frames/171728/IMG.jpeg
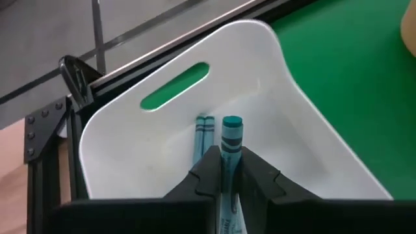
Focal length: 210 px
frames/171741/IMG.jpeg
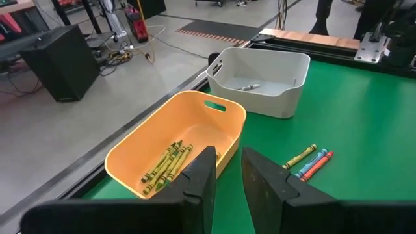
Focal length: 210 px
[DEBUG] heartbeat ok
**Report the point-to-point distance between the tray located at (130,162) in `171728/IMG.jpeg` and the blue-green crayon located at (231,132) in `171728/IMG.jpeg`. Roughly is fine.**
11 centimetres

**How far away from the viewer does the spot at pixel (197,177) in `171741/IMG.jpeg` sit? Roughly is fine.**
7 centimetres

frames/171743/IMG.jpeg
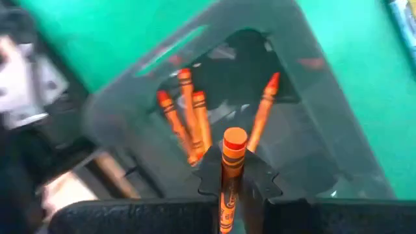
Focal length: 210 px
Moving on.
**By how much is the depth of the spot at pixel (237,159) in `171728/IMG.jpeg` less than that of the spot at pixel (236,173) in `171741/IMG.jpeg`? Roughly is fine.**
26 centimetres

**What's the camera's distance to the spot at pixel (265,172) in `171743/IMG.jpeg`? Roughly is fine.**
8 centimetres

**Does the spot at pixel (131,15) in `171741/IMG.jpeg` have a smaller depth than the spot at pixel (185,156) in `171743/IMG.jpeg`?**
no

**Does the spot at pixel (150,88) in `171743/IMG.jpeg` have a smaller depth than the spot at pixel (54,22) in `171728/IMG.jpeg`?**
yes

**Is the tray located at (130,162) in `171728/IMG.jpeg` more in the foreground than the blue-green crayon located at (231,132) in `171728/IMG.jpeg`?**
no

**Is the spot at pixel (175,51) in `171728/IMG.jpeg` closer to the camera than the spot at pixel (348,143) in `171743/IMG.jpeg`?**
no

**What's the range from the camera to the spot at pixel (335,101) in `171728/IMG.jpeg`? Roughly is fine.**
17 centimetres

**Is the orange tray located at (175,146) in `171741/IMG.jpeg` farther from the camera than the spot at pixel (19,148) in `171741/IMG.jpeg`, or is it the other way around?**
the spot at pixel (19,148) in `171741/IMG.jpeg`

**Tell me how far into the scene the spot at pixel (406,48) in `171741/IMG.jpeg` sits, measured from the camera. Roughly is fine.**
46 centimetres

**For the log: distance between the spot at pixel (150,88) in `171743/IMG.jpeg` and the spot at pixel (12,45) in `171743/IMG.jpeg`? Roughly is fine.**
13 centimetres

